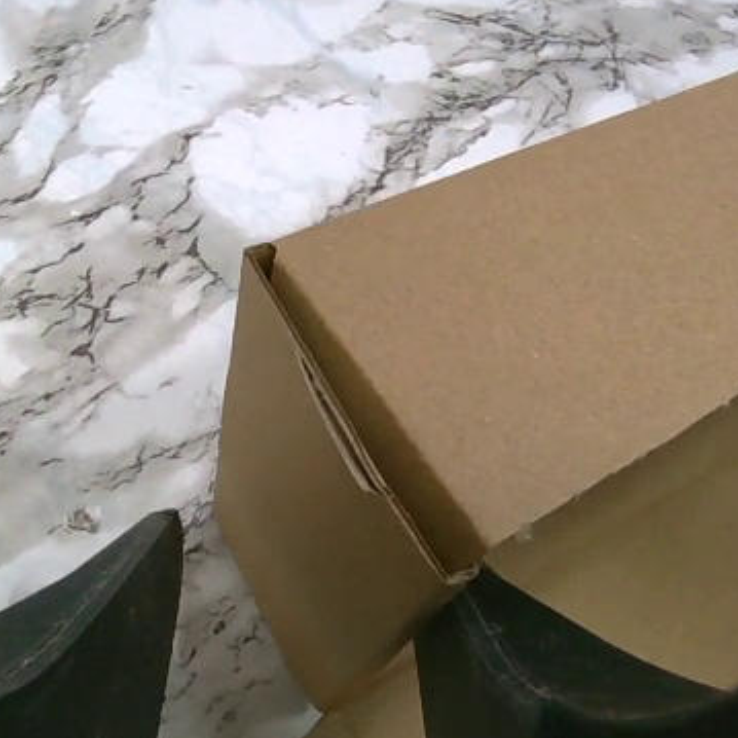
| the box at pixel column 541, row 366 left/right from fingers (millimeters; use signs: + is right) | 34 |
| depth to the box at pixel column 541, row 366 (millimeters) | 102 |
